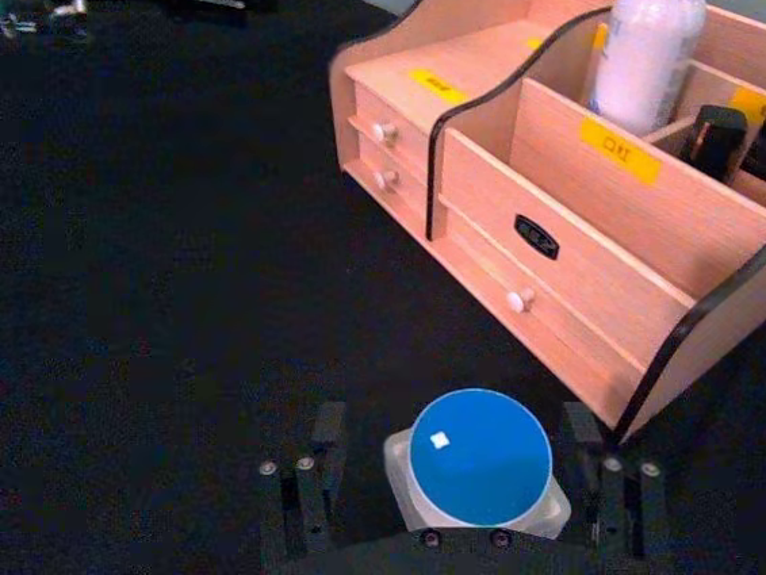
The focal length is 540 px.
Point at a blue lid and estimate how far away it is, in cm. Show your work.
Pixel: (479, 449)
Edges: (410, 457), (551, 457)
Span in the image = 551 - 410 = 141 px
Physical span ≈ 5.3 cm
Distance = focal length × physical span / span in the image = 540 × 5.3 / 141 = 20.3 cm
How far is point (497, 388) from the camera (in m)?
0.283
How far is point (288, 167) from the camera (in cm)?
42.0
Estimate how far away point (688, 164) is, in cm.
26.5
